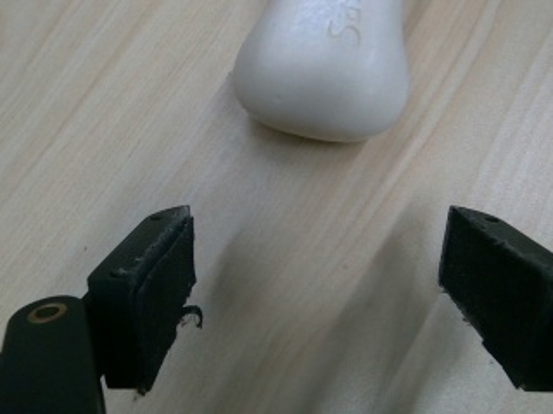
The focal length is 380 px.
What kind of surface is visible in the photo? The surface is light-coloured and has a wood-grain appearance.
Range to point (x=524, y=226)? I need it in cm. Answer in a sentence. It's 11.7 cm away.
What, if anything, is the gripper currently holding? The gripper is not holding anything.
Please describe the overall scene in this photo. Two black gripper fingers, with somewhat worn edges, extend into view from the left and right over a pale wood-grain surface. Beyond the open space between them, a smooth, rounded white object resembling a bar of soap lies near the top of the view, partly cut off by the edge. Part of some engraved lettering is visible on it.
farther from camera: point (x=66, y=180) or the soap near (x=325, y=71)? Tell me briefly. Point (x=66, y=180), by depth.
